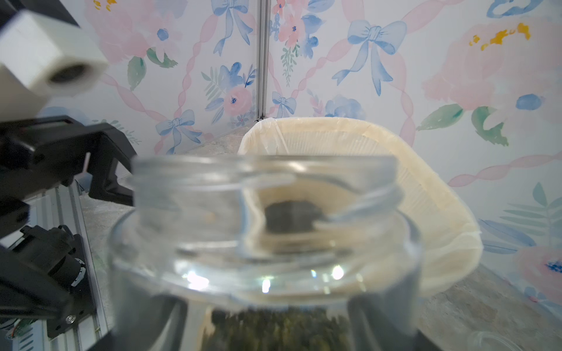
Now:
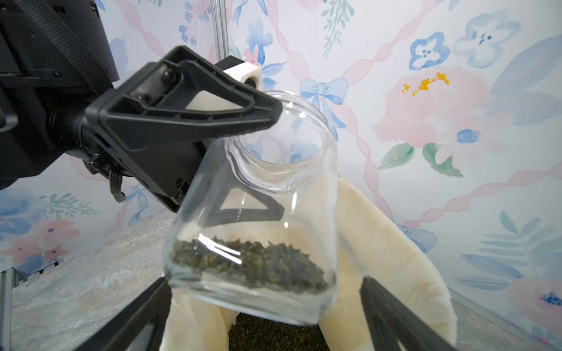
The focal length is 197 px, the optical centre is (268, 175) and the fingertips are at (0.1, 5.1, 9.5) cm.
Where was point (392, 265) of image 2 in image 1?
[428, 209]
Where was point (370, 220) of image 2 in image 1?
[411, 170]
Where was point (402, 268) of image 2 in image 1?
[437, 211]
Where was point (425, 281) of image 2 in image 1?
[459, 221]
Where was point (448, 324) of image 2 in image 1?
[474, 250]
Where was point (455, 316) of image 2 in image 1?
[480, 246]
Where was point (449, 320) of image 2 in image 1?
[477, 248]
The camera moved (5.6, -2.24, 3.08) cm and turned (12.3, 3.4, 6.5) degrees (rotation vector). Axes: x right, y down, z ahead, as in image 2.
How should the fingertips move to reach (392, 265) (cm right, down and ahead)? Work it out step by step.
In image 1: (428, 209)
Lens distortion: small, but non-square pixels can throw off triangulation
Estimated depth ~ 22.4 cm
Right of the camera ~ 14.2 cm
Down from the camera ~ 9.6 cm
From the fingertips = (right, down, depth) - fingertips = (14.2, 9.6, 22.4) - (0.1, 5.1, 9.5) = (14.1, 4.5, 12.9) cm
Between the fingers? no
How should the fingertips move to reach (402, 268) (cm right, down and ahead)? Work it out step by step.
In image 1: (437, 211)
Lens distortion: small, but non-square pixels can throw off triangulation
Estimated depth ~ 21.0 cm
Right of the camera ~ 14.3 cm
Down from the camera ~ 9.3 cm
From the fingertips = (right, down, depth) - fingertips = (14.3, 9.3, 21.0) - (0.1, 5.1, 9.5) = (14.2, 4.2, 11.5) cm
Between the fingers? no
